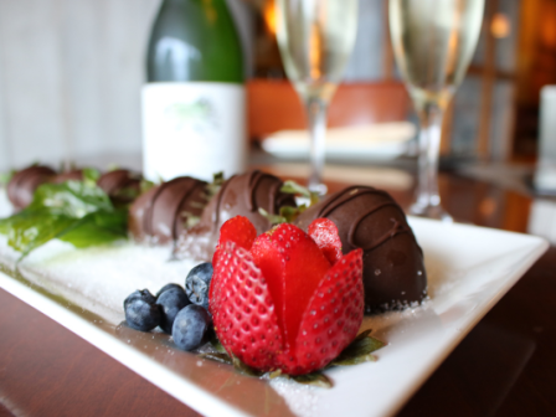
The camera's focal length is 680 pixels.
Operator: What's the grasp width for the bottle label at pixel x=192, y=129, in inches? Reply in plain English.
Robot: The span of the bottle label at pixel x=192, y=129 from edge to edge is 3 in.
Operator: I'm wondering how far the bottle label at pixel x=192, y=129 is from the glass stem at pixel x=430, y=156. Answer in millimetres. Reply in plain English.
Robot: The direct distance between the glass stem at pixel x=430, y=156 and the bottle label at pixel x=192, y=129 works out to 183 mm.
